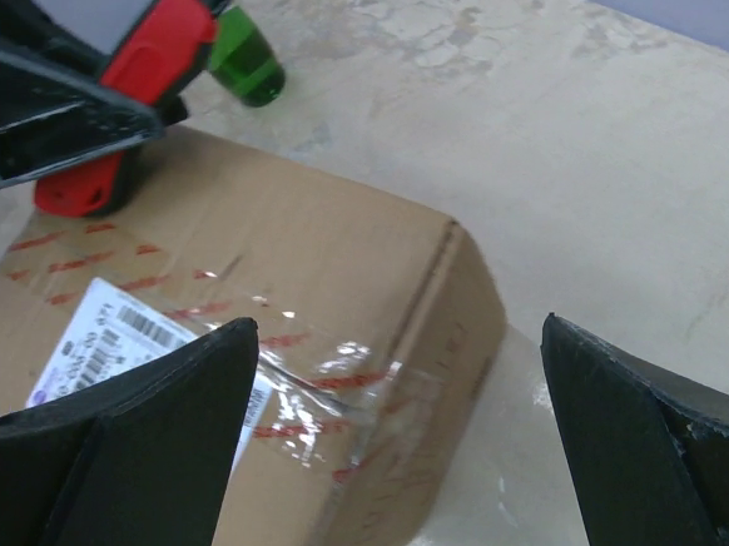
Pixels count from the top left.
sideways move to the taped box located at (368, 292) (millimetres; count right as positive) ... -13
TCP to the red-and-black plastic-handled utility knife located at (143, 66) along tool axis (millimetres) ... 131
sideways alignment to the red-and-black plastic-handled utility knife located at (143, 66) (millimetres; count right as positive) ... -117
